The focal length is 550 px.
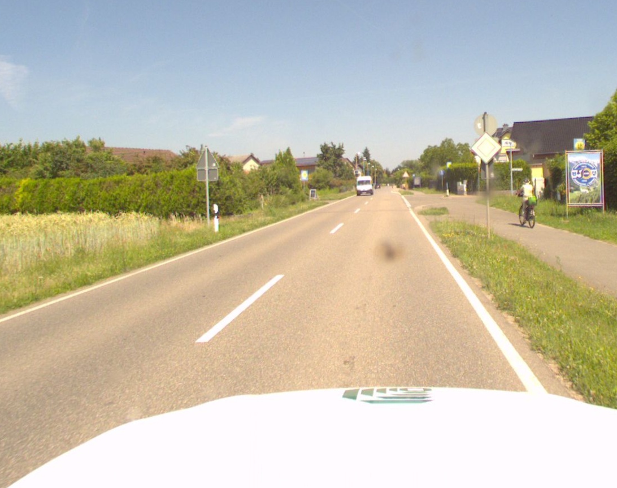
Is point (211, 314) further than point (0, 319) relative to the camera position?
No

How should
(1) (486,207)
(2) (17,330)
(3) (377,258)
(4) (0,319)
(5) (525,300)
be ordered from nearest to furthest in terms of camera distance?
(5) (525,300) → (2) (17,330) → (4) (0,319) → (3) (377,258) → (1) (486,207)

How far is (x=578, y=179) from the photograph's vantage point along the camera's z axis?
20.7 meters

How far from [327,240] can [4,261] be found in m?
7.35

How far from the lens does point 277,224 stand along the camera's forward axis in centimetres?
2365

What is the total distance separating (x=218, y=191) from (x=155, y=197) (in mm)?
4346

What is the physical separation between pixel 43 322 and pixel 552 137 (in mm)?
60779

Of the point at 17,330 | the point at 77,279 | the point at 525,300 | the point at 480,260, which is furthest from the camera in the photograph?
the point at 77,279

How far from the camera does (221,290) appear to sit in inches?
333

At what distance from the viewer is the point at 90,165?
3948 centimetres

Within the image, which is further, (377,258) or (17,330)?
(377,258)

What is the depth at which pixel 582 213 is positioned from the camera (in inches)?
841

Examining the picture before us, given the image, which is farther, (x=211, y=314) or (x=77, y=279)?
(x=77, y=279)

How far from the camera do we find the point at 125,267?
37.6 ft

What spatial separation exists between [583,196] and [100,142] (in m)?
34.4

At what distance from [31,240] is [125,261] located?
1.95 m

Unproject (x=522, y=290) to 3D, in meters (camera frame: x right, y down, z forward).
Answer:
(2.79, 0.60, 6.90)

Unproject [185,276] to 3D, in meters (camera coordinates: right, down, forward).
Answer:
(-2.15, 0.53, 10.39)

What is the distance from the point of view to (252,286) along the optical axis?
865 centimetres

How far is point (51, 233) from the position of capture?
13966mm

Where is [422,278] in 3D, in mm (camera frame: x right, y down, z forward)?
(1864, 535, 8742)

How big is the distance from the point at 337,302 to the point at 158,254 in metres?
7.27

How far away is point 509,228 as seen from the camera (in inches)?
737
